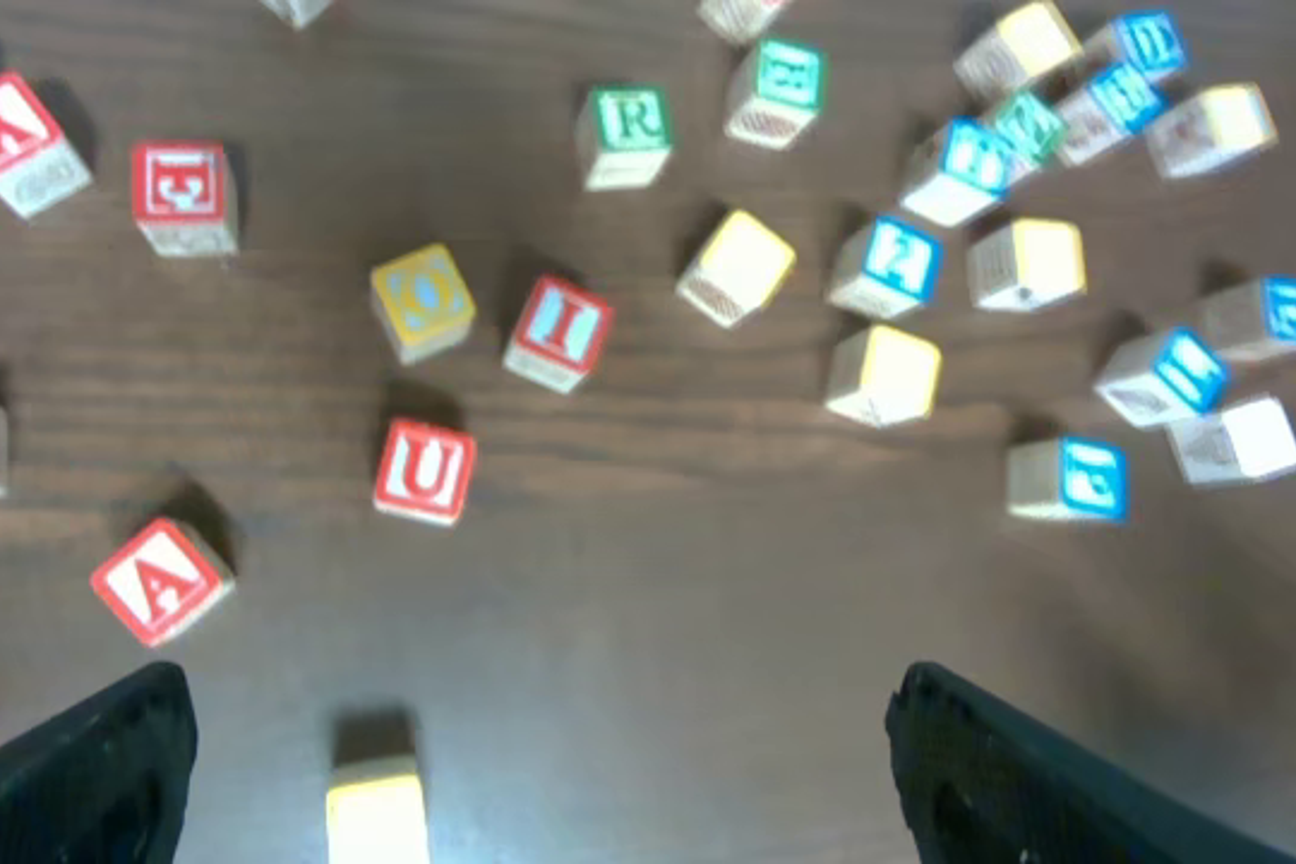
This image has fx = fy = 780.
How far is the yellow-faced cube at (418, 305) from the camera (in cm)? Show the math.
Physical span: about 3.2 cm
Edges: (382, 321), (464, 286)
Apparent span = sqrt((464 - 382)^2 + (321 - 286)^2) = 89 px
Depth = focal length * physical span / apparent span = 780 * 3.2 / 89 = 28.0 cm
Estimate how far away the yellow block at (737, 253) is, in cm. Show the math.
Physical span: about 3.3 cm
Edges: (713, 234), (779, 286)
Apparent span = sqrt((779 - 713)^2 + (286 - 234)^2) = 84 px
Depth = focal length * physical span / apparent span = 780 * 3.3 / 84 = 30.6 cm
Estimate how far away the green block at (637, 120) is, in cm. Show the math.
Physical span: about 3.0 cm
Edges: (596, 120), (668, 120)
Apparent span = 668 - 596 = 72 px
Depth = focal length * physical span / apparent span = 780 * 3.0 / 72 = 32.5 cm
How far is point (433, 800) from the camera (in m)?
0.281
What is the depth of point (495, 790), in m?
0.286
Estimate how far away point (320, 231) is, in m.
0.309
